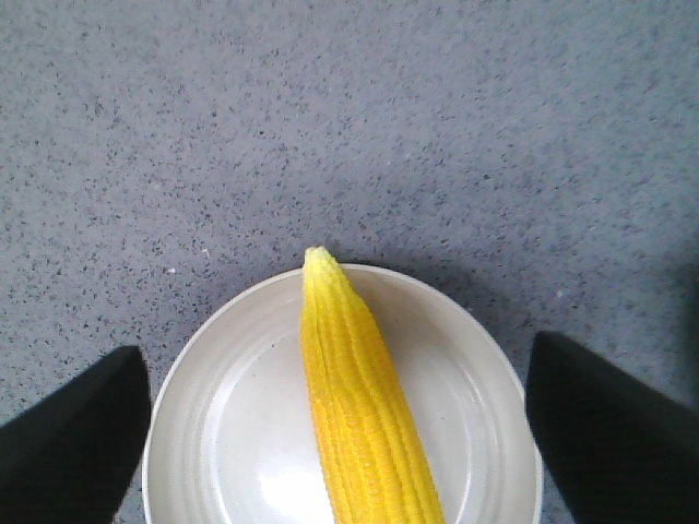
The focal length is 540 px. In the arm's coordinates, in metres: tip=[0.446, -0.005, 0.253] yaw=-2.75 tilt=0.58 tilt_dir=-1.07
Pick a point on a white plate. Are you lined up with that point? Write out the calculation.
White plate: pixel (232, 457)
Spot straight below the gripper: (352, 362)
Gap right in the picture ≈ -0.064 m
Gap up in the picture ≈ -0.050 m
Picture right, in the arm's axes = (cos(yaw), sin(yaw)) = (cos(-2.75), sin(-2.75)) = (-0.924, -0.382)
Picture up, in the arm's axes = (-sin(yaw), cos(yaw)) = (0.382, -0.924)
Move = gap right × picture right + gap up × picture up = -0.064 × (-0.924, -0.382) + (-0.050) × (0.382, -0.924) = (0.040, 0.071) m
Target = tip + move = (0.446, -0.005) + (0.040, 0.071) = (0.486, 0.066) m
Length of the move = √(0.040² + 0.071²) = 0.081 m
Lined up (within 0.02 m)? 0.081 ≥ 0.02, so no
